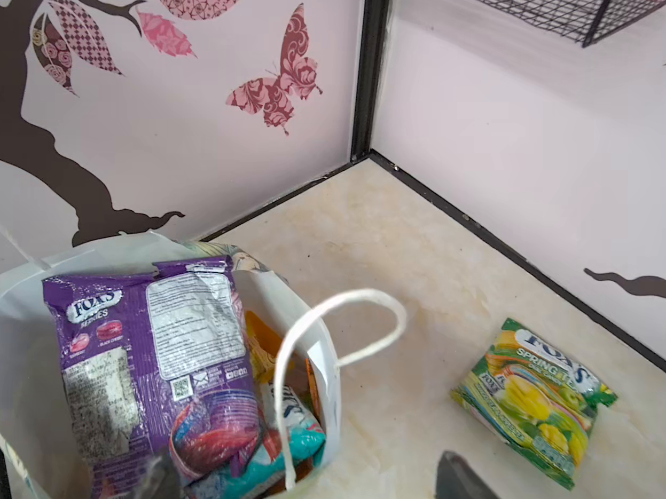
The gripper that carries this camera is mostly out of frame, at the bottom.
does the green-yellow packet at [534, 404] fall within 0.78 meters of gripper tips
Yes or no? Yes.
